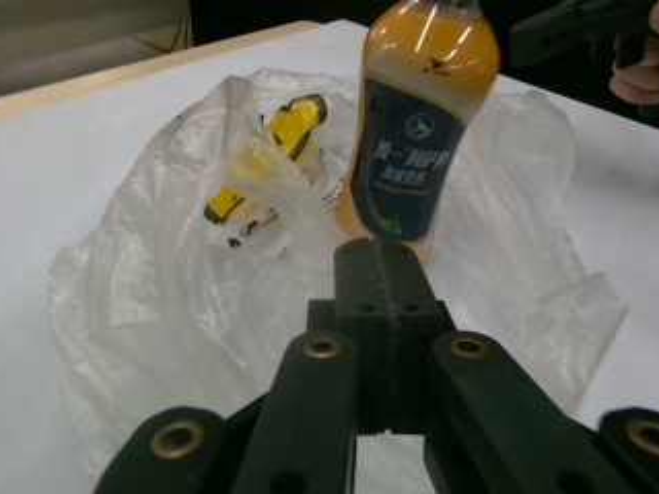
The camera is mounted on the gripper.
1. Quick one: depth of the spot at pixel <7, 272>? Tell me briefly.
It's about 22.9cm away.
2. Of the spot at pixel <478, 311> and the spot at pixel <651, 274>, which lies nearer to the camera? Tell me briefly.
I'd say the spot at pixel <478, 311>.
3. Range to the spot at pixel <478, 283>? Tell me briefly.
Maybe 26.8cm.
4. In this picture, how far from the camera is the spot at pixel <610, 402>? Tell me briefly.
21.9cm.
